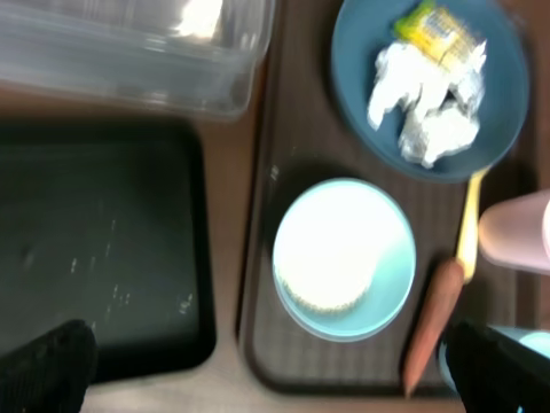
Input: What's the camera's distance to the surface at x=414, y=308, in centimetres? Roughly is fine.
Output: 35 centimetres
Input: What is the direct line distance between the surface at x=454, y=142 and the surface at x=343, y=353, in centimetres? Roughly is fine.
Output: 22 centimetres
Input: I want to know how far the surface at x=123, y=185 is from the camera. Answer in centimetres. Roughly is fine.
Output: 30 centimetres
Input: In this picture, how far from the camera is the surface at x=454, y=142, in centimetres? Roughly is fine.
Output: 34 centimetres
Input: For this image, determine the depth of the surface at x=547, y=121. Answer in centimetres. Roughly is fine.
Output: 42 centimetres
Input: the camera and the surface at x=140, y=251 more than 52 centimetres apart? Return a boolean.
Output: false
